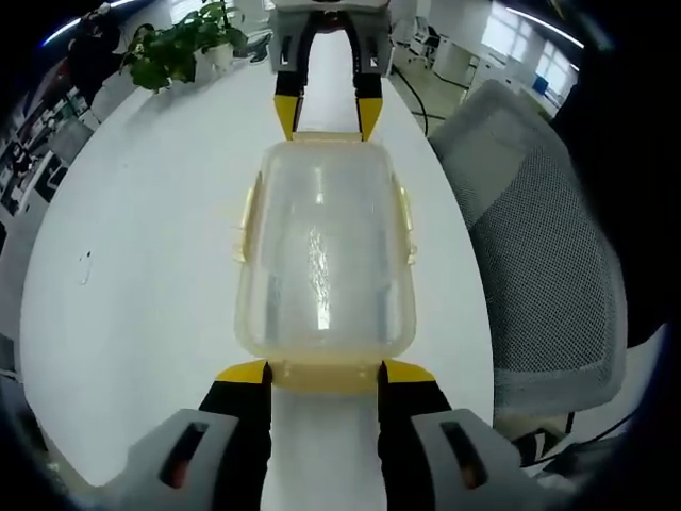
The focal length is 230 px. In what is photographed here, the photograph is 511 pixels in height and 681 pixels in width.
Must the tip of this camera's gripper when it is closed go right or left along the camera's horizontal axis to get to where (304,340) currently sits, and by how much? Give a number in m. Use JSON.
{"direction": "left", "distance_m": 0.021}

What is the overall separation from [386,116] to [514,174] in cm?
24.6

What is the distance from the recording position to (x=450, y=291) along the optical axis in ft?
0.712

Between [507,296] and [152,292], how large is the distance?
0.426m

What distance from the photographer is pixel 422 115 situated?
1624 millimetres

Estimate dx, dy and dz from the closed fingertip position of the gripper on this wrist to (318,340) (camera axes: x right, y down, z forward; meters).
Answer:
(-0.011, 0.014, 0.041)

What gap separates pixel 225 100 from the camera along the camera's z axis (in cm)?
37.2

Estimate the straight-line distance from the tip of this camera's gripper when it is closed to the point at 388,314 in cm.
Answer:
7.0

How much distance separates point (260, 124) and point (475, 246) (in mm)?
391

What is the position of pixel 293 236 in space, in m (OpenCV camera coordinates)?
(-0.038, -0.017, 0.197)

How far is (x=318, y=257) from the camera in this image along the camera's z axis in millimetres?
193

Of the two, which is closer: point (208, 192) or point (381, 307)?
point (381, 307)

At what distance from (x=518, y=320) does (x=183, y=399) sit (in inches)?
14.87

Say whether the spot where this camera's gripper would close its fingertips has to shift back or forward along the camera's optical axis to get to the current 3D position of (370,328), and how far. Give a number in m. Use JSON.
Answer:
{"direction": "forward", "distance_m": 0.048}

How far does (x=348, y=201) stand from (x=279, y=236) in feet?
0.240

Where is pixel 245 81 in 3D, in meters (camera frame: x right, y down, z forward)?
(-0.236, -0.456, 0.418)

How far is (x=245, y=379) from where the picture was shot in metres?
0.083

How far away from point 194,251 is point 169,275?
4.2 cm

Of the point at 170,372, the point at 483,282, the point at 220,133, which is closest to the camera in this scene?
the point at 170,372

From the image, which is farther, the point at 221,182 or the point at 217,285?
the point at 221,182

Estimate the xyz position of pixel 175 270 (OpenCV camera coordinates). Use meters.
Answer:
(-0.184, 0.016, 0.210)

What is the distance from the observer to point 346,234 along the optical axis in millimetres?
201

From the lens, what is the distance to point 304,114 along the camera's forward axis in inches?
13.22

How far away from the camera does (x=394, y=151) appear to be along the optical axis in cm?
30.3

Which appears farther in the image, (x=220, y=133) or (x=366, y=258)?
(x=220, y=133)

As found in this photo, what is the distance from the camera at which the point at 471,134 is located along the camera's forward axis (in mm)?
269

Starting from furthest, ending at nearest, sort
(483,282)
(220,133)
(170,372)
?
(220,133), (483,282), (170,372)
